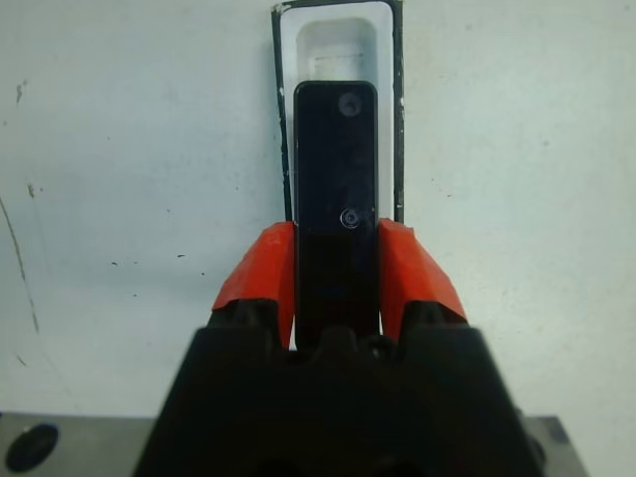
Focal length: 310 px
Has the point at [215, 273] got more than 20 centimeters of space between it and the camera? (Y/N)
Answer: N
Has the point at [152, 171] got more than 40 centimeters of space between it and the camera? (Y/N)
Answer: N
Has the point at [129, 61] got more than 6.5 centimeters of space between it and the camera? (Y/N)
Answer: Y
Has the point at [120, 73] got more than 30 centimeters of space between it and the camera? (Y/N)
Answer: N
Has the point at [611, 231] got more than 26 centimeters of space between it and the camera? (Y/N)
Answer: N
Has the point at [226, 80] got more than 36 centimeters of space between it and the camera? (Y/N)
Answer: N
